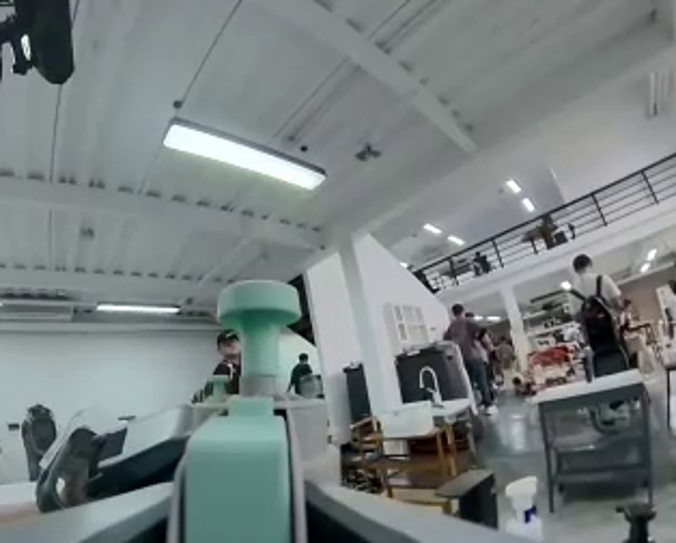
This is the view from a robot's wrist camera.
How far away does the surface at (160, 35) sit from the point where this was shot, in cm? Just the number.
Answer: 136.1
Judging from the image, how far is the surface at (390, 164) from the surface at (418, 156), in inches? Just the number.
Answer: 10.5
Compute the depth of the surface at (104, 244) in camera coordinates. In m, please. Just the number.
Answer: 2.857
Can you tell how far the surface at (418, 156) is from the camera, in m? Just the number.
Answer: 3.040
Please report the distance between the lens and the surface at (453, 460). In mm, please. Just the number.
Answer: 2204
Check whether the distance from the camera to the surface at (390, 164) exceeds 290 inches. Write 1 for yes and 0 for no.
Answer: 0
